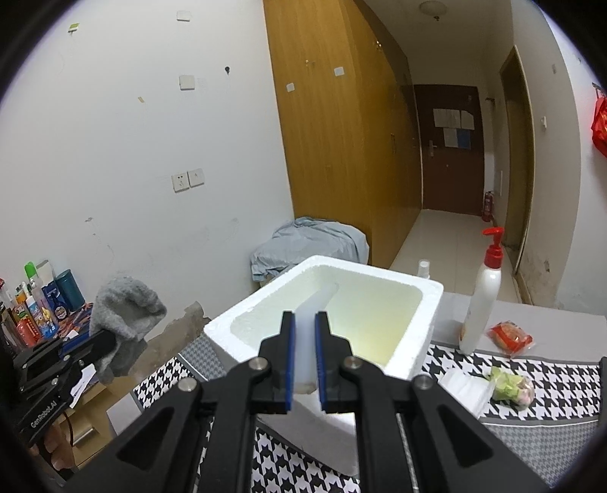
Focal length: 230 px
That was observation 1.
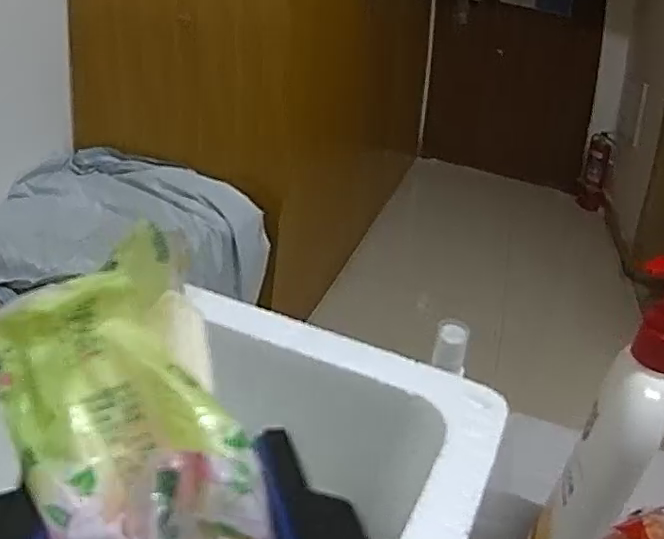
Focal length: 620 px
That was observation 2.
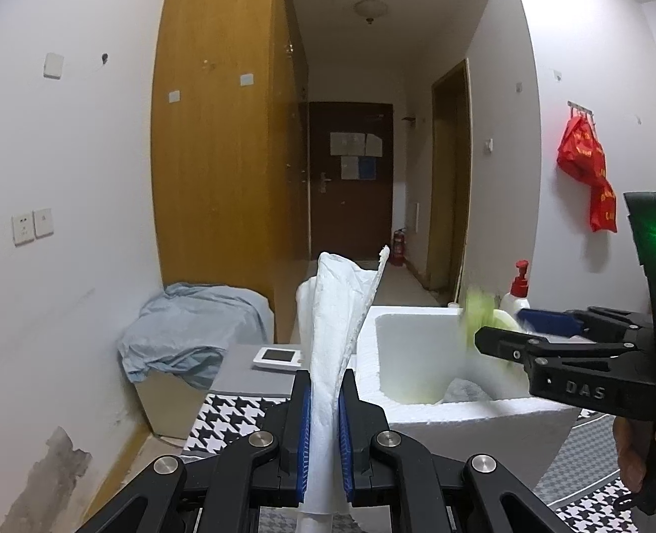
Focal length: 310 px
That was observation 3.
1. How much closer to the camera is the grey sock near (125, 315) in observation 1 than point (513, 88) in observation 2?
3349 mm
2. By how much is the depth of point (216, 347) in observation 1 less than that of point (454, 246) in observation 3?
2367 mm
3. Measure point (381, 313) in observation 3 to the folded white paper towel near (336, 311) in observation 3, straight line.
187 mm
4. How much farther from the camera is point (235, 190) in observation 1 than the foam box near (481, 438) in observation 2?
1045 mm
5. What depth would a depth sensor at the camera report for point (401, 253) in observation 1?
2184 mm
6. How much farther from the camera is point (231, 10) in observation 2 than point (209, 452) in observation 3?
947 mm
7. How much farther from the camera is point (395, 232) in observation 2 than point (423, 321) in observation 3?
2420 mm
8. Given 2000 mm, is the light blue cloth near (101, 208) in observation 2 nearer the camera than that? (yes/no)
yes
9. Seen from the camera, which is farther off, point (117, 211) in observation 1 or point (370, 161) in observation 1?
point (370, 161) in observation 1
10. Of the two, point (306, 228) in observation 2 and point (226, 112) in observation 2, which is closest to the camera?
point (226, 112) in observation 2
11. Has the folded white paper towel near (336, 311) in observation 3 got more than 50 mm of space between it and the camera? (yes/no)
yes
